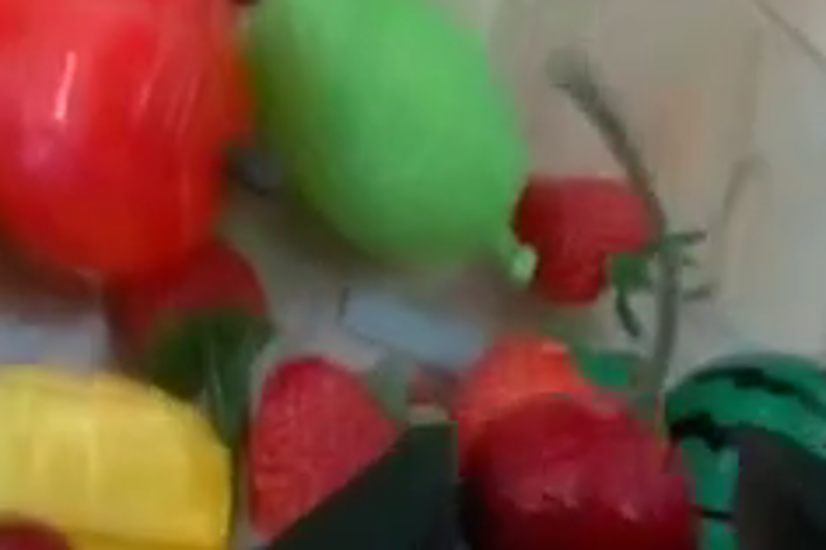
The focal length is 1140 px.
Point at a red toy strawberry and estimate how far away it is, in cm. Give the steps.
Pixel: (582, 211)
Endpoints: (563, 304), (604, 181)
Apparent size = √((604 - 563)² + (304 - 181)²) = 130 px
Physical size ≈ 3.0 cm
Distance = focal length · physical size / apparent size = 1140 · 3.0 / 130 = 26.3 cm
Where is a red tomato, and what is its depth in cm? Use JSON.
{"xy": [71, 106], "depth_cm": 17.8}
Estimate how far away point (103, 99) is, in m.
0.180
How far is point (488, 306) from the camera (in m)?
0.272
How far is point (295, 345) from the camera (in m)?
0.243
